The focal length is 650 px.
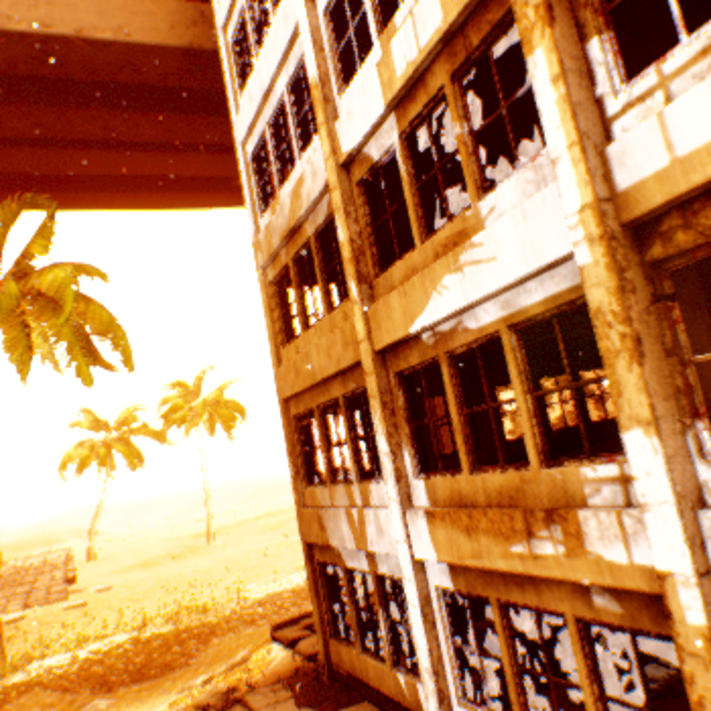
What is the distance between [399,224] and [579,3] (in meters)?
8.81

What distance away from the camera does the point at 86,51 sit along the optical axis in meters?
18.1

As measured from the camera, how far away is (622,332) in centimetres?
510

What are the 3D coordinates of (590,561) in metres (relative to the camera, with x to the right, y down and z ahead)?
(2.21, 1.91, 6.02)

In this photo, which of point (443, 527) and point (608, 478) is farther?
point (443, 527)

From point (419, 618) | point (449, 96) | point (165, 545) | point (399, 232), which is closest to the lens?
point (449, 96)

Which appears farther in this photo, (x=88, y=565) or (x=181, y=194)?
(x=88, y=565)

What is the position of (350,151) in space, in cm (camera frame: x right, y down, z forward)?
(-4, -312, 974)

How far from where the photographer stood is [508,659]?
304 inches

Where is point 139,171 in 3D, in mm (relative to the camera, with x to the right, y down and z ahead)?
(-8289, -7207, 25498)

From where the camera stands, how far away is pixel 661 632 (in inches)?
217

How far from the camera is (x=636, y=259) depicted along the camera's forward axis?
17.1 feet

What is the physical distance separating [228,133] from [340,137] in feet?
49.5

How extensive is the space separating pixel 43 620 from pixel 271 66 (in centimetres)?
2417

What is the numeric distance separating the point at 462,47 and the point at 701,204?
12.0 feet

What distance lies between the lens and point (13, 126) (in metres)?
21.1

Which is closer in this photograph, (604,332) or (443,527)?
(604,332)

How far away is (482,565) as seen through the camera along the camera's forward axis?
7.72 m

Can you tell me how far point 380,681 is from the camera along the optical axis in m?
11.3

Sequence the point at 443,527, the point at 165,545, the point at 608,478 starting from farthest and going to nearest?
the point at 165,545 > the point at 443,527 > the point at 608,478

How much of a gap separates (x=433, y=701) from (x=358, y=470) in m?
3.69

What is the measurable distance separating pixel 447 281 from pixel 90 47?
1522cm

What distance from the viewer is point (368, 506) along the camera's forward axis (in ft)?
35.9
